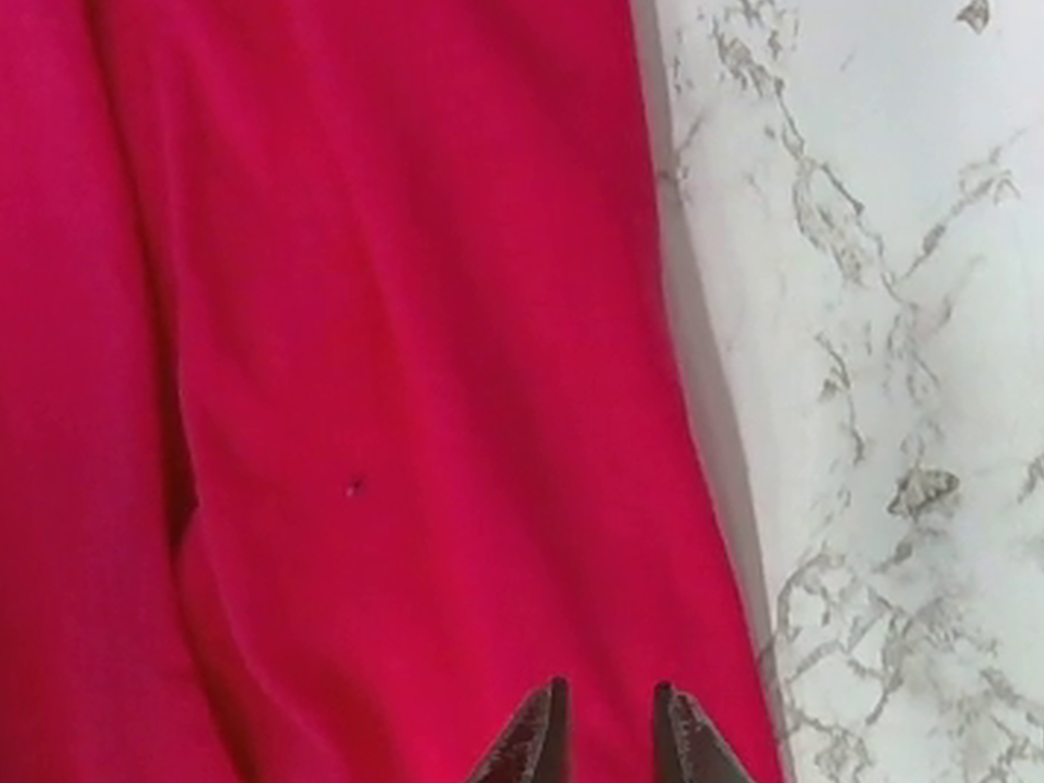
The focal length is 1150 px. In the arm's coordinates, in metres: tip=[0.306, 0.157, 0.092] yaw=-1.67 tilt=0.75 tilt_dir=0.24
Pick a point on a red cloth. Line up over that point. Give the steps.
Red cloth: at (368, 291)
Where the gripper would land: (731, 600)
Gap right in the image ≈ -0.071 m
Gap up in the image ≈ 0.059 m
Image right, in the arm's axes = (cos(yaw), sin(yaw)) = (cos(-1.67), sin(-1.67)) = (-0.099, -0.995)
Image up, in the arm's axes = (-sin(yaw), cos(yaw)) = (0.995, -0.099)
Move = gap right × image right + gap up × image up = -0.071 × (-0.099, -0.995) + 0.059 × (0.995, -0.099) = (0.066, 0.065) m
Target = tip + move = (0.306, 0.157) + (0.066, 0.065) = (0.372, 0.222) m
Length of the move = √(0.066² + 0.065²) = 0.093 m
Lined up already (within 0.02 m)? 0.093 ≥ 0.02, so no
